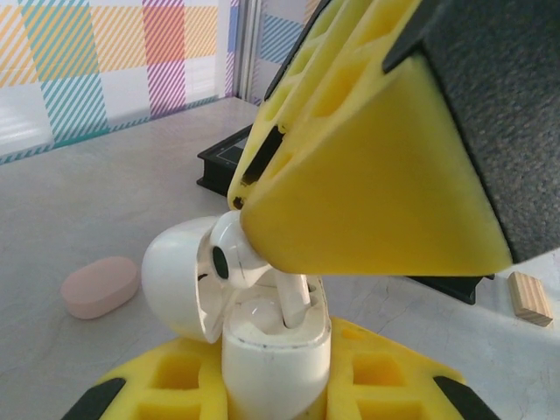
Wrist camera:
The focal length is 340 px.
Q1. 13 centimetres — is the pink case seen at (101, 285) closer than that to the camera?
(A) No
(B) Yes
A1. (A)

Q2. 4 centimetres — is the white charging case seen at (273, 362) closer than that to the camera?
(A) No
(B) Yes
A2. (A)

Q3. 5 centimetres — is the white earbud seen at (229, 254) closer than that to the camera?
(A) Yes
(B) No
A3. (B)

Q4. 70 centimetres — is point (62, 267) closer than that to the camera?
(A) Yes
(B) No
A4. (A)

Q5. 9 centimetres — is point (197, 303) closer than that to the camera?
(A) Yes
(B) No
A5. (A)

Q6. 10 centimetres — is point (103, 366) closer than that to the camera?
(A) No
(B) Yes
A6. (A)

